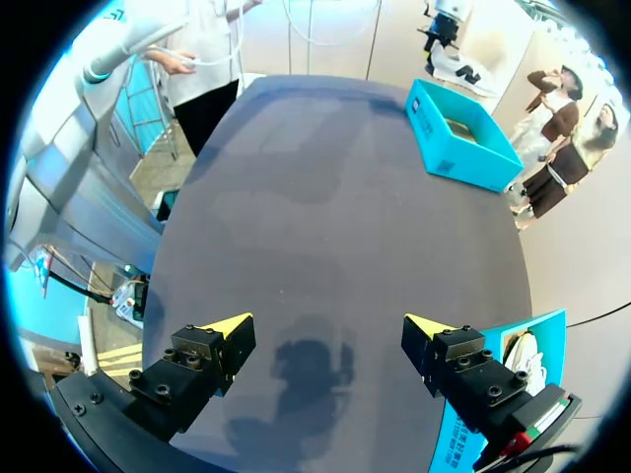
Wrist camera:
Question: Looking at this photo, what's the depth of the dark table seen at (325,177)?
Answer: 18.0 in

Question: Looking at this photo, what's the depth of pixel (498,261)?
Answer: 15.8 in

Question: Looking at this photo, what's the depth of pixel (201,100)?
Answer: 24.6 in

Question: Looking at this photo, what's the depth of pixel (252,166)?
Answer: 18.2 in

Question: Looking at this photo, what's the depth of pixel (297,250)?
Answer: 15.1 in

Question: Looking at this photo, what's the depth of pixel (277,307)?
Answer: 13.4 in

